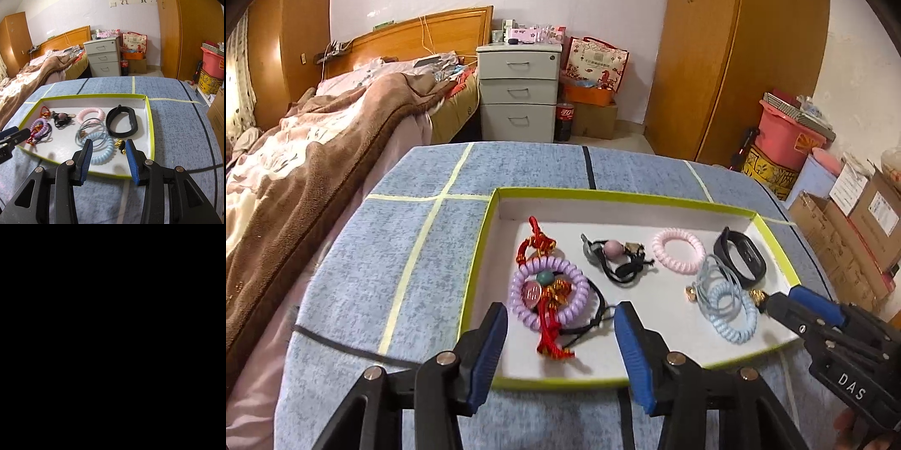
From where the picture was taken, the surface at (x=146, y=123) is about 185 millimeters away.
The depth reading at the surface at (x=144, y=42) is 1172 millimeters.
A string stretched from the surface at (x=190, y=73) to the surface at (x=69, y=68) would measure 1167 millimeters.
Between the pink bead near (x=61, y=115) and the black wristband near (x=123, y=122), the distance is 130 millimeters.
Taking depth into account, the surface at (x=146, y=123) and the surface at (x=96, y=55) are 1220 millimeters apart.
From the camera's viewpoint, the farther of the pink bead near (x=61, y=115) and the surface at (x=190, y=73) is the surface at (x=190, y=73).
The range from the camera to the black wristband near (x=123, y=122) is 193 millimeters.
